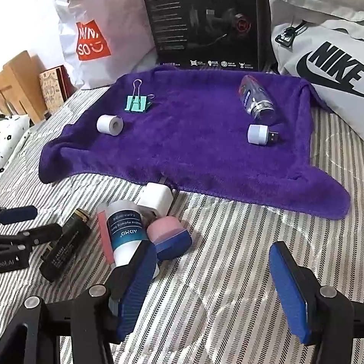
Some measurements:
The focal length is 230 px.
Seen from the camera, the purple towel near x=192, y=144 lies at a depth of 28.9 cm.
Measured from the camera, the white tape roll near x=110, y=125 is 32.1 cm away.
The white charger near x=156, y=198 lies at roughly 22.4 cm from the camera.
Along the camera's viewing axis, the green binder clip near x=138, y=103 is 35.9 cm out.
